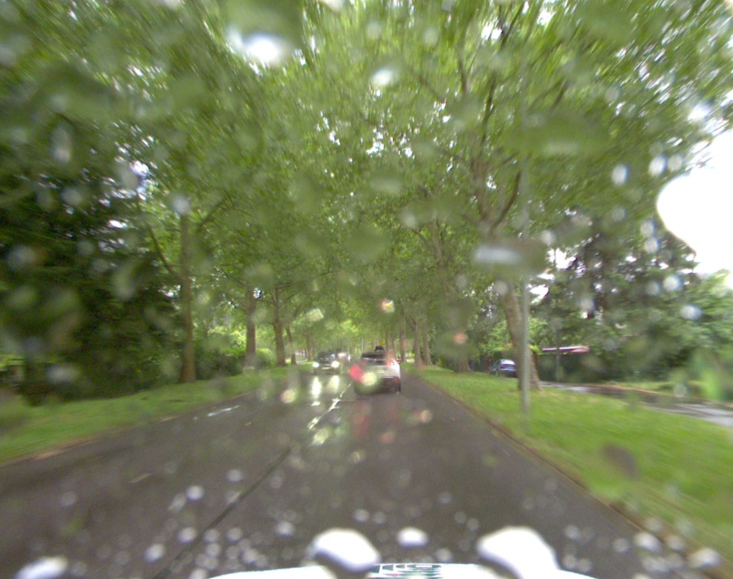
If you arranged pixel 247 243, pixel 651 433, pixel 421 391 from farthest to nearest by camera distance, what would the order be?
pixel 247 243
pixel 421 391
pixel 651 433

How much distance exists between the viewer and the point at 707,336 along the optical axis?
27589 mm

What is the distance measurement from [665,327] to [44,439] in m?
27.4

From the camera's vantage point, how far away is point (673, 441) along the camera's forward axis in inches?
326

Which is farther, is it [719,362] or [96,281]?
[719,362]

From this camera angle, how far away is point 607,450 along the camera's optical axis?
7304 mm

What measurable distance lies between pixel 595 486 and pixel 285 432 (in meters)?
6.33

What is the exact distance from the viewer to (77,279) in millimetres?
24938

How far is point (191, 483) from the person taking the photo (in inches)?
268

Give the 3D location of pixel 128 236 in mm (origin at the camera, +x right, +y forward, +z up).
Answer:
(-13006, 32446, 2717)

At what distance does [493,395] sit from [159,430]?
9.51 m

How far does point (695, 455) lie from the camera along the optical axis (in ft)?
22.6

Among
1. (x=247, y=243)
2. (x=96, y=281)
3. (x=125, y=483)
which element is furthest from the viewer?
(x=247, y=243)

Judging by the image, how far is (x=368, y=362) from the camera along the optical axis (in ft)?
67.8

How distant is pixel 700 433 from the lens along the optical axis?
908 cm

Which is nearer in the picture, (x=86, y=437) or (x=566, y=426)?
(x=566, y=426)

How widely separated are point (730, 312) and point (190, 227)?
27609 millimetres

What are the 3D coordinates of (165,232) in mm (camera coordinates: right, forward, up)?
(-10810, 31948, 2904)

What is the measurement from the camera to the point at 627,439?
833 cm

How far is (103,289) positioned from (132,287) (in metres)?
2.84

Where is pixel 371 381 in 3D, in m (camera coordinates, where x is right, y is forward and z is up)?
(0.19, 20.40, -3.28)

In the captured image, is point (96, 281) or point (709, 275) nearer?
point (96, 281)

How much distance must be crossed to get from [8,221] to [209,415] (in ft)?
38.8
